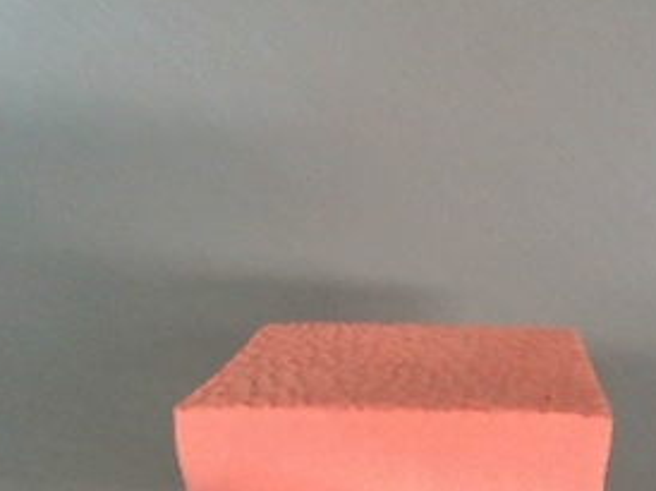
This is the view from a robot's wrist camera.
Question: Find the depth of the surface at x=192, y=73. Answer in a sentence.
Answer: The estimated depth of the surface at x=192, y=73 from the camera is 0.258 metres.

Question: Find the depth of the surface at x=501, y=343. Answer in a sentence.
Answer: The estimated depth of the surface at x=501, y=343 from the camera is 0.150 metres.

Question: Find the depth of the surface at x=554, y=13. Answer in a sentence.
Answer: The estimated depth of the surface at x=554, y=13 from the camera is 0.239 metres.

